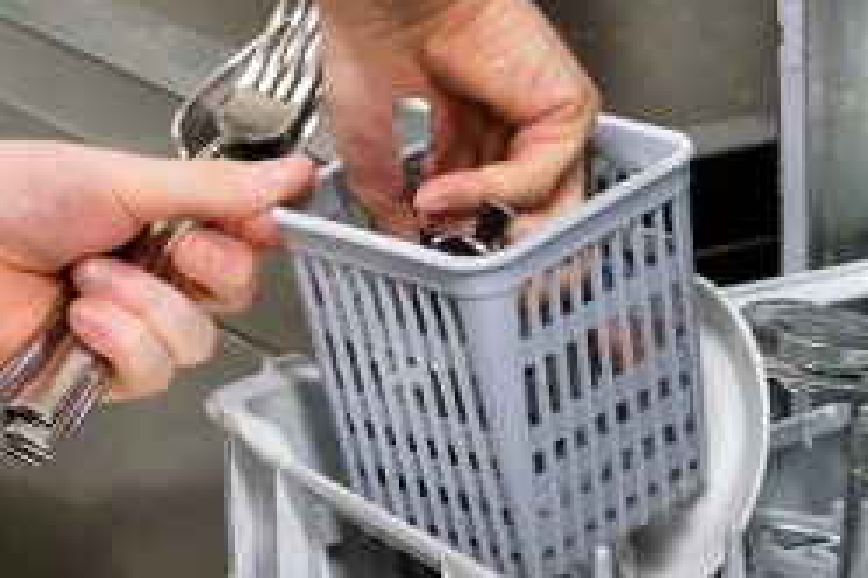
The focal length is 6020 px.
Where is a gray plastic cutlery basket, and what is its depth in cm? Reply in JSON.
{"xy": [519, 362], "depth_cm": 212.1}
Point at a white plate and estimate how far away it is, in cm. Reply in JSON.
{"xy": [729, 464], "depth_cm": 225.6}
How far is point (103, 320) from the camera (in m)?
2.134
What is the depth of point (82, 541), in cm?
256.5
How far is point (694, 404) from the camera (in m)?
2.220
